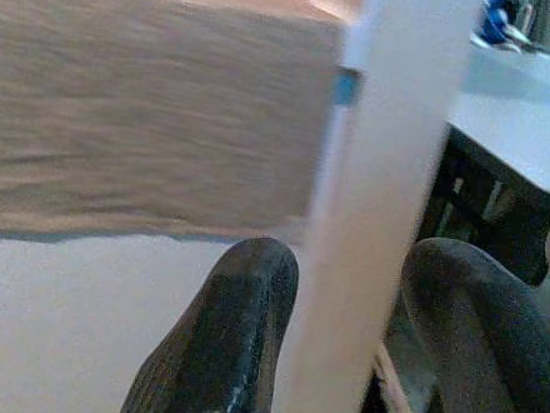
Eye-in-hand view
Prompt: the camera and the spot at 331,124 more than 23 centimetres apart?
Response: yes

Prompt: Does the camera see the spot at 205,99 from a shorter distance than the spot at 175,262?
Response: yes

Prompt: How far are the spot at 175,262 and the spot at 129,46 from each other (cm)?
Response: 21.0 centimetres

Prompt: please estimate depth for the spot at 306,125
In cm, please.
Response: 44.1 centimetres

